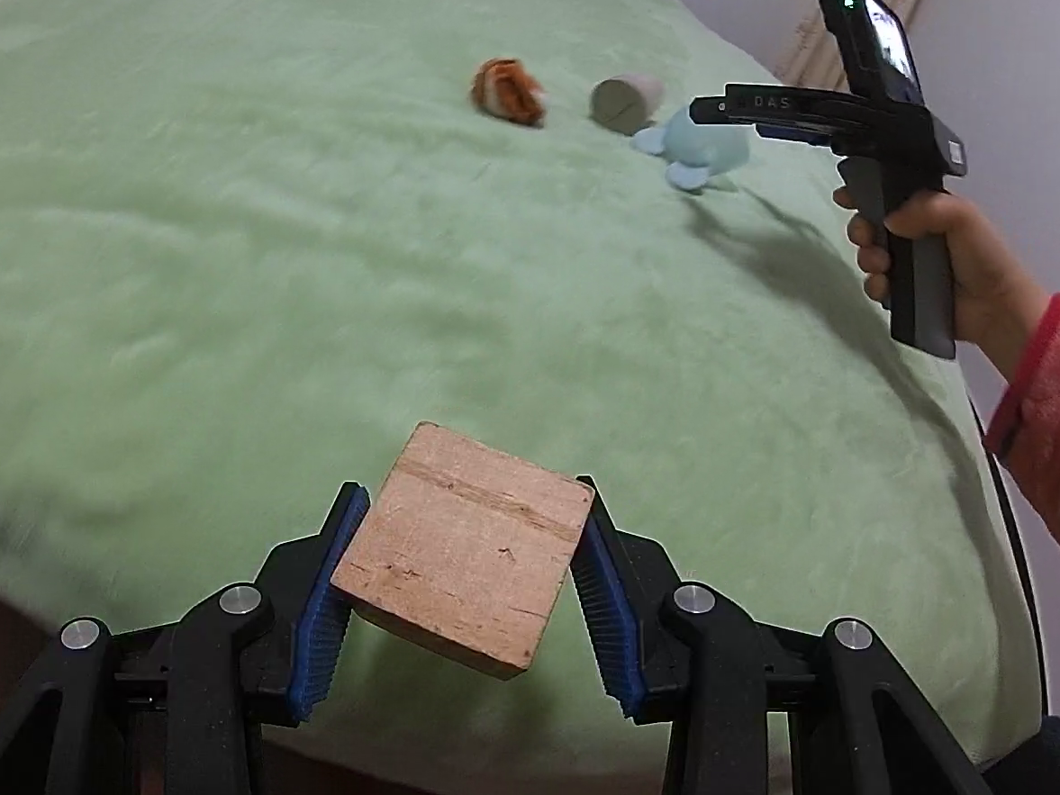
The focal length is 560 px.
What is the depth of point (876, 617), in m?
0.161
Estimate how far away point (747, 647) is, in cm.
6.3
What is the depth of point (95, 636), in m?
0.060
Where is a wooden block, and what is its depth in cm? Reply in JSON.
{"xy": [457, 559], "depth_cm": 8.8}
